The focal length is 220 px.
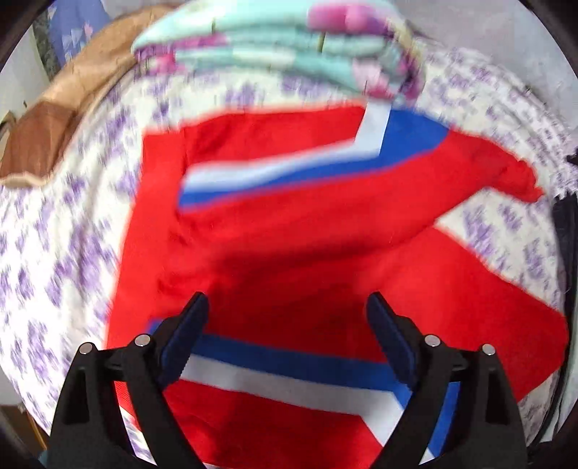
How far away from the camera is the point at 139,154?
17.9cm

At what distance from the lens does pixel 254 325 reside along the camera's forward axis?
0.423 ft

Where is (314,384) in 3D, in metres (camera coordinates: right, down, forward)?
(0.017, 0.091, 0.116)

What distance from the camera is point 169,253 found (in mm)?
140

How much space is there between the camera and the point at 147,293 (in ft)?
0.429

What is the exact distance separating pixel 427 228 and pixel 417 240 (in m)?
0.018

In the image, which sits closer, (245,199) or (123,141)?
(245,199)

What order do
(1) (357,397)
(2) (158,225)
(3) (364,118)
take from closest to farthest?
1. (1) (357,397)
2. (2) (158,225)
3. (3) (364,118)

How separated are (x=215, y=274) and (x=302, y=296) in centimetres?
5.8

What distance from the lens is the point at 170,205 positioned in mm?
152

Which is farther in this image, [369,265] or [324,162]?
[324,162]

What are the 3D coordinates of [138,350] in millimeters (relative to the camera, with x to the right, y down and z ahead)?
(-55, 42, 61)

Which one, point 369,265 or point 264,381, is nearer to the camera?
point 264,381

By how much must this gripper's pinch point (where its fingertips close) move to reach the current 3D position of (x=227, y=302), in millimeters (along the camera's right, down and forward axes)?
(-37, 6, 3)

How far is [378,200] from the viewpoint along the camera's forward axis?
16.1 centimetres

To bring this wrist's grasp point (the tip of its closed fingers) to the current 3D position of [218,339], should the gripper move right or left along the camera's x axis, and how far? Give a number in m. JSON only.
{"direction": "left", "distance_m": 0.042}

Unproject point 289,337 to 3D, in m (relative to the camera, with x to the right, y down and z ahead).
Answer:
(0.002, 0.061, 0.127)

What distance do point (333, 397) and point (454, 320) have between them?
11.2cm

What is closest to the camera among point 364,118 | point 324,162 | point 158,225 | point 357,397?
point 357,397

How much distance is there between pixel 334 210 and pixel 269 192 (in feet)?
0.160

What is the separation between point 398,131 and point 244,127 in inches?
6.14

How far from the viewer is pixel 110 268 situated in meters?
0.137

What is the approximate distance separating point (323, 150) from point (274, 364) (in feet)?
0.547

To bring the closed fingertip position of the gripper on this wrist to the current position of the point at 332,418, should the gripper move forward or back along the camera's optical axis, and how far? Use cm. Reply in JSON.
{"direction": "back", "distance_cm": 2.4}

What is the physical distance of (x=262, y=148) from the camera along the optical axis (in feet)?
0.558

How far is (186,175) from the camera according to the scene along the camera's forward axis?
0.160 meters

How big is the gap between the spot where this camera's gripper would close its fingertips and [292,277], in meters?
0.015
